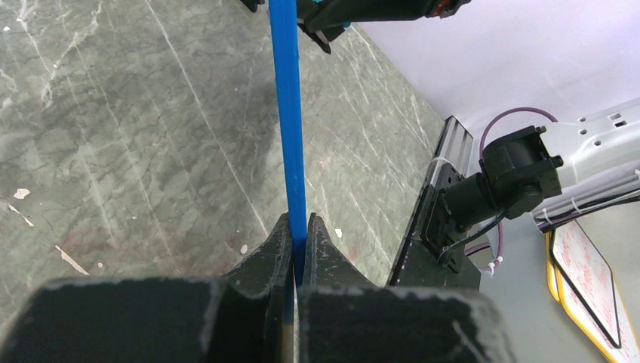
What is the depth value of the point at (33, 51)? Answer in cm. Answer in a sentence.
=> Looking through the camera, the point at (33, 51) is about 23.3 centimeters away.
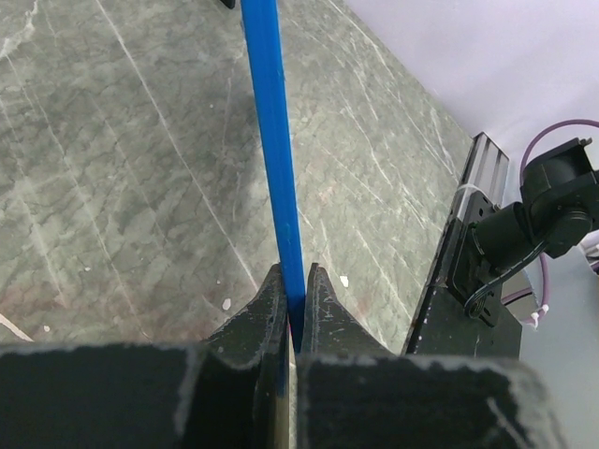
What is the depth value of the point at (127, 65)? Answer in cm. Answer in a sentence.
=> Looking through the camera, the point at (127, 65) is about 31.2 centimeters away.
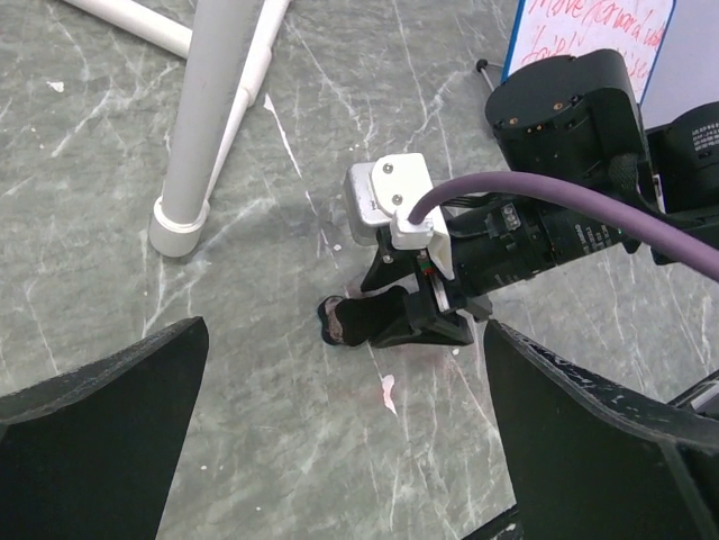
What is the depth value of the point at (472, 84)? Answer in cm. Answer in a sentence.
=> Looking through the camera, the point at (472, 84) is about 65.9 centimeters away.
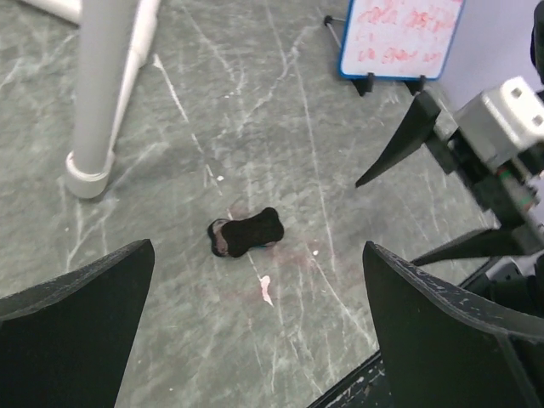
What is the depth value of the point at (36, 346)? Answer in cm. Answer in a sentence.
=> Looking through the camera, the point at (36, 346) is about 7.6 centimeters away.
